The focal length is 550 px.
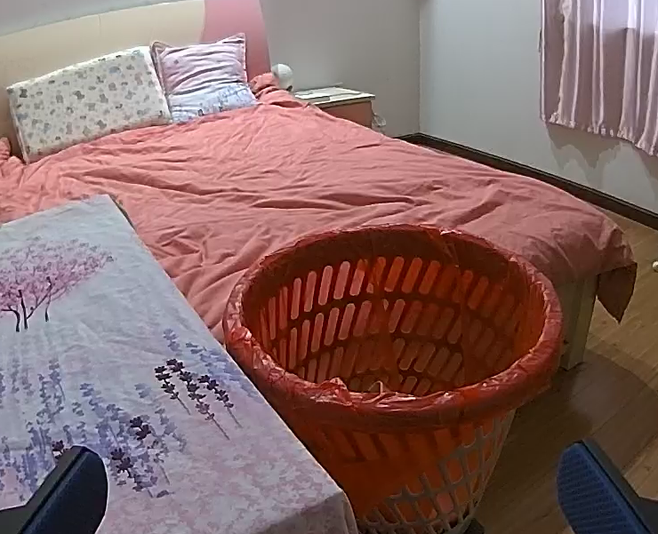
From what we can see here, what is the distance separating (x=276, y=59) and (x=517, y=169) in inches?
58.36

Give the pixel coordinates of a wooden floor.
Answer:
[621, 444]

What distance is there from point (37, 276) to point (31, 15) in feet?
7.233

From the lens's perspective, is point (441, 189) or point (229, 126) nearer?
point (441, 189)

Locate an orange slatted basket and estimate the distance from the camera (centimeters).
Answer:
(397, 329), 60.9 centimeters

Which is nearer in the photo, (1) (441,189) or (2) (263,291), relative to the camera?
(2) (263,291)

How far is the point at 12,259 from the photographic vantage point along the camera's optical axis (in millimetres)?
549

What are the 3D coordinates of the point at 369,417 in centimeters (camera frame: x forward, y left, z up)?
(33.6, -2.5, -9.4)

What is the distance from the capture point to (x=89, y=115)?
6.928ft

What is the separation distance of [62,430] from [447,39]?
331.2 cm

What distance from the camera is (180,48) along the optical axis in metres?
2.393

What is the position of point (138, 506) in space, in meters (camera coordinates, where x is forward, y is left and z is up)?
(0.258, 0.101, -0.125)

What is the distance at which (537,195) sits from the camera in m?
1.341

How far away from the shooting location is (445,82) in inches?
127.89

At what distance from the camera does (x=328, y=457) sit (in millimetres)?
369

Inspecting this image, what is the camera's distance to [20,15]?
79.54 inches

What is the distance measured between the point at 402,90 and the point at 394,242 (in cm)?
302.4

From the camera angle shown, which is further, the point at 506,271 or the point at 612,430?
the point at 612,430

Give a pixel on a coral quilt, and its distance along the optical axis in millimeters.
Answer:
(319, 187), 1497 millimeters

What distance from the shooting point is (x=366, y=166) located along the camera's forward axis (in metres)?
1.623
